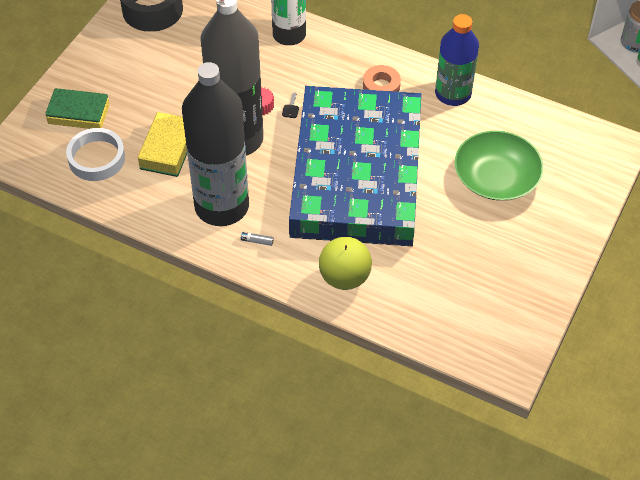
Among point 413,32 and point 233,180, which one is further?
point 413,32

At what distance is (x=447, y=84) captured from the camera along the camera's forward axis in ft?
6.864

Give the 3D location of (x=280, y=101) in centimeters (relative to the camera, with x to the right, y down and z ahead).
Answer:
(-6.7, -23.6, 213.4)

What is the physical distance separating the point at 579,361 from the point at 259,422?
0.710 metres

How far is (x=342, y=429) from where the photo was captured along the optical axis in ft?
8.660

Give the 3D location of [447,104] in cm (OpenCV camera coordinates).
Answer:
(21.7, -23.0, 213.0)

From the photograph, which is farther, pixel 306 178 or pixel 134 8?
pixel 134 8

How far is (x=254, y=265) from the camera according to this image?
6.359 feet

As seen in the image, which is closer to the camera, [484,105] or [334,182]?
[334,182]

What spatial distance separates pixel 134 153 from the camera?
2.067 metres

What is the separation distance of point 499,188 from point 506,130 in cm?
12.8

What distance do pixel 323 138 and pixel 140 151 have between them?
0.974ft

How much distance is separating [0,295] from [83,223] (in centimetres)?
90.3

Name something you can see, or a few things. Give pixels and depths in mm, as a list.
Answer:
- box (356,166): 1988 mm
- bottle (216,149): 1827 mm

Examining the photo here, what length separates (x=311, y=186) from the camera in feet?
6.445

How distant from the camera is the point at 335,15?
3.349 m

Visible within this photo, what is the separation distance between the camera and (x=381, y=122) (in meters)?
2.041

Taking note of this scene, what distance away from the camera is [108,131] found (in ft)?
6.767
